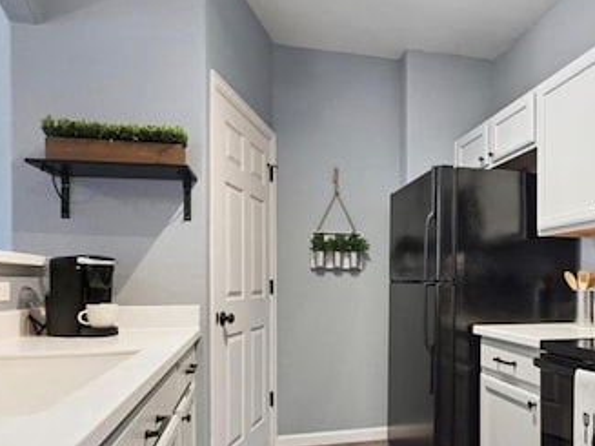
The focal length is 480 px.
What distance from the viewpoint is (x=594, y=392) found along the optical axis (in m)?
1.30

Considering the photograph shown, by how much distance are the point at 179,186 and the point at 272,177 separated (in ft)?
3.20

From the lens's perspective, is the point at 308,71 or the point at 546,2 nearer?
the point at 546,2

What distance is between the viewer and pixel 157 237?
90.6 inches

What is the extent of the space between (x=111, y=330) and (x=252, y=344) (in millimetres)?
976

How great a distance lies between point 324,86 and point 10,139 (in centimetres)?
189

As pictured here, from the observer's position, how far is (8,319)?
1908 millimetres

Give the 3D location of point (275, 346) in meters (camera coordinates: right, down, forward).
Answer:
(-0.13, 0.83, 3.17)

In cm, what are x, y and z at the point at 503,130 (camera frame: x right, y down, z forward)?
(117, -52, 263)

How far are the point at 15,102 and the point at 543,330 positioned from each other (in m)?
2.51

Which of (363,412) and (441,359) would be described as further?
(363,412)

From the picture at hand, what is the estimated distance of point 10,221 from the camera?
2.31 meters

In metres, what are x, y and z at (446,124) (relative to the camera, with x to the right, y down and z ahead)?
(1.05, -0.67, 3.28)

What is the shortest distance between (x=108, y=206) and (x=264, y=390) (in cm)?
146

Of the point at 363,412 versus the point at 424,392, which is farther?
the point at 363,412

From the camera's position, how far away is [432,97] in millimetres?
3288

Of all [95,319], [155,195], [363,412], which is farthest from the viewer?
[363,412]

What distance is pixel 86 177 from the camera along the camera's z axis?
230cm

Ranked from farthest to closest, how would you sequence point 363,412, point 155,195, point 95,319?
point 363,412
point 155,195
point 95,319

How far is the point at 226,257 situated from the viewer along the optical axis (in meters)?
2.49

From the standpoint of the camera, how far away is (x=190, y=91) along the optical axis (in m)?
2.38

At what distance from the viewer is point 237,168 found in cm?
269

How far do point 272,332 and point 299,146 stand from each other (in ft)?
4.15
